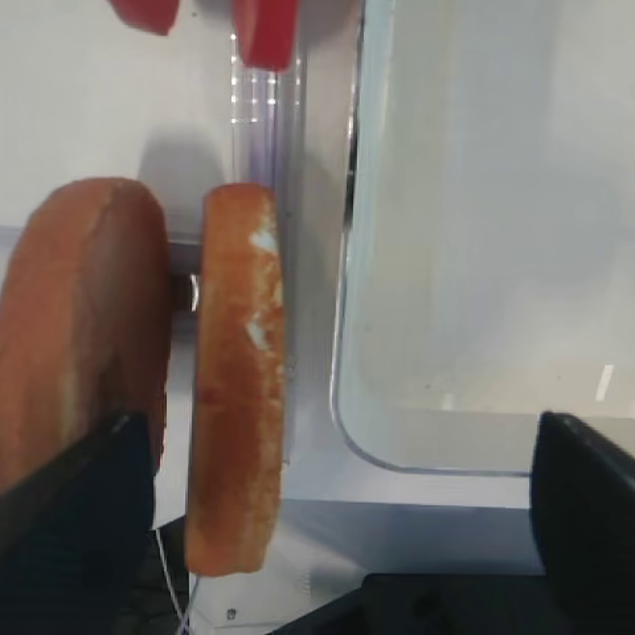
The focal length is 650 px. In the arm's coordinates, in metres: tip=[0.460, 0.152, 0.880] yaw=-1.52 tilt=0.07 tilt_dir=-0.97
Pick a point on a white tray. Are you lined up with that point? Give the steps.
White tray: at (554, 254)
Spot straight below the gripper: (319, 270)
Gap right in the picture ≈ 0.079 m
Gap up in the picture ≈ 0.005 m
Picture right, in the arm's axes = (cos(yaw), sin(yaw)) = (cos(-1.52), sin(-1.52)) = (0.051, -0.999)
Picture up, in the arm's axes = (-sin(yaw), cos(yaw)) = (0.999, 0.051)
Move = gap right * picture right + gap up * picture up = 0.079 * (0.051, -0.999) + 0.005 * (0.999, 0.051) = (0.009, -0.079) m
Target = tip + move = (0.460, 0.152) + (0.009, -0.079) = (0.469, 0.073) m
Distance to move = sqrt(0.009^2 + (-0.079)^2) = 0.080 m
Lined up (within 0.02 m)? 0.080 >= 0.02, so no
